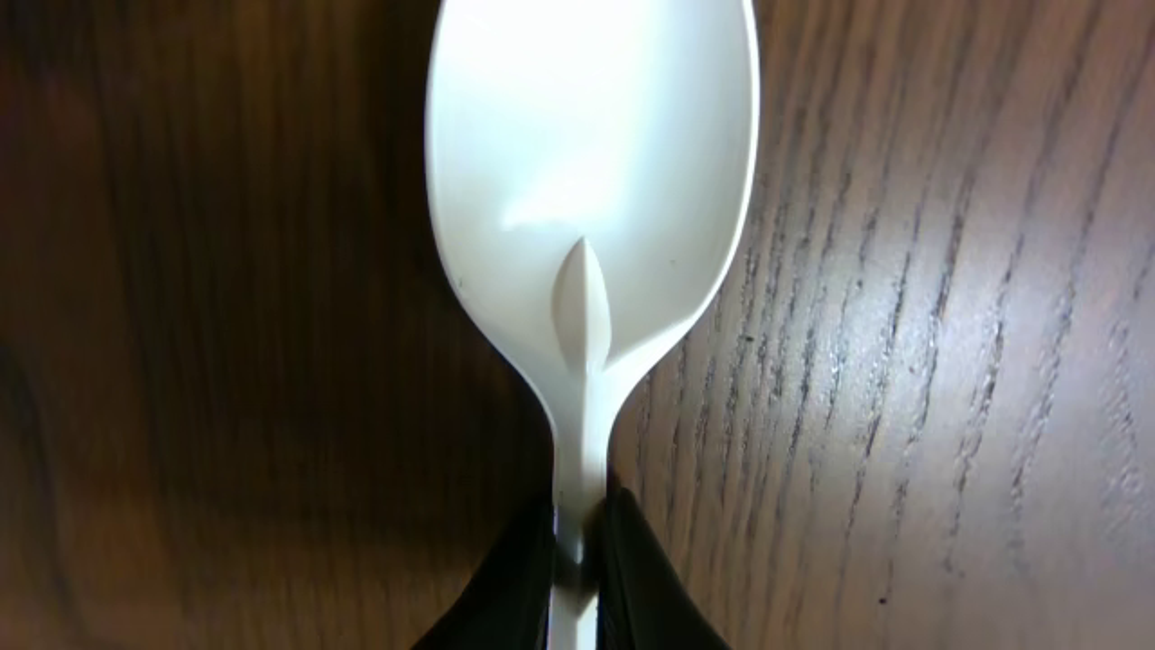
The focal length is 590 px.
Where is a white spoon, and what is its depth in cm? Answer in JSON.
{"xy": [591, 102], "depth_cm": 7.2}
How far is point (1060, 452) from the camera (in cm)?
9.3
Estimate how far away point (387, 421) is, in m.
0.089
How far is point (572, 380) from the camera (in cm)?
8.0
